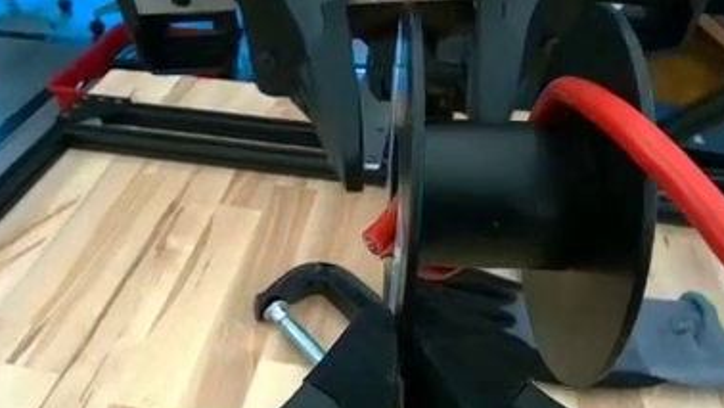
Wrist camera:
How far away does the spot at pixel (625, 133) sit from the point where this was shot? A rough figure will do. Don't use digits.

eleven centimetres

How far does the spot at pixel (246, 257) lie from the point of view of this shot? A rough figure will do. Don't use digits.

fifty-two centimetres

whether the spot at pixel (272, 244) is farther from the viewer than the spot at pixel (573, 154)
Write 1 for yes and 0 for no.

1

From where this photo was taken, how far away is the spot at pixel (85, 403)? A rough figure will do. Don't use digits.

thirty-nine centimetres

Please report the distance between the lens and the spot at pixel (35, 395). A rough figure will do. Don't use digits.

forty centimetres

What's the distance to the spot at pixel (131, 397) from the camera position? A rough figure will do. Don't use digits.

forty centimetres

